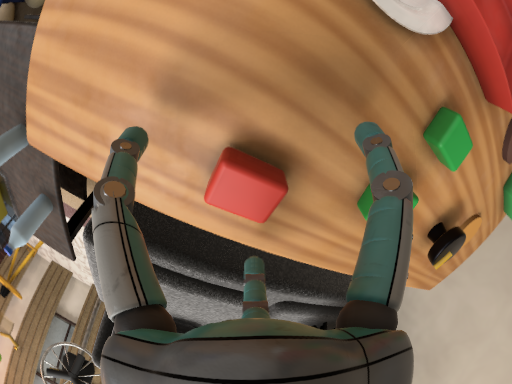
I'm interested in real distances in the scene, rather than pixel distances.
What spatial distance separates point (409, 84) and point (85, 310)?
3.264 meters

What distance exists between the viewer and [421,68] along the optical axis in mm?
106

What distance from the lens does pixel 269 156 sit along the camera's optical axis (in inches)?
6.06

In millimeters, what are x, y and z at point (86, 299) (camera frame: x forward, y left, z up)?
(1805, 2267, -1438)

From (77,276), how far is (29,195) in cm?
248.5

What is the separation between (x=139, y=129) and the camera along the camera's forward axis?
0.103 meters

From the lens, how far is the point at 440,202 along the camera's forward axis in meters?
0.191

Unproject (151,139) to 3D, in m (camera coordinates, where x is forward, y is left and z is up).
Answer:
(0.141, 0.081, 0.041)

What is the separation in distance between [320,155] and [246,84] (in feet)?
0.255

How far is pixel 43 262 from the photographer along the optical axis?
1.770 metres

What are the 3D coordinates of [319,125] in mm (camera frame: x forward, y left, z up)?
(140, -46, 49)

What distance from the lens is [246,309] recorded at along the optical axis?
0.123 meters

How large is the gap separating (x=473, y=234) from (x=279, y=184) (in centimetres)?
43.7

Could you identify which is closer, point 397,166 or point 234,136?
point 397,166

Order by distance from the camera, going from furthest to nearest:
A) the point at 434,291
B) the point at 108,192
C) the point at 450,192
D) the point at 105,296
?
the point at 434,291, the point at 450,192, the point at 108,192, the point at 105,296

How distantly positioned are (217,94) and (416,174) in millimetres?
201

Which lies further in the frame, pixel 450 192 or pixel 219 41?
pixel 450 192

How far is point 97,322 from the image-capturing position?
168.8 cm

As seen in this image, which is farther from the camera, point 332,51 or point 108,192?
point 332,51

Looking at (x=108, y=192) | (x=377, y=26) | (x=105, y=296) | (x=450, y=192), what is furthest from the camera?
(x=450, y=192)

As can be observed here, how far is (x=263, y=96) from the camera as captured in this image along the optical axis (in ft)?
0.418

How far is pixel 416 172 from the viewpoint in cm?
16.4

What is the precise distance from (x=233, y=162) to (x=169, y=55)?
87 mm
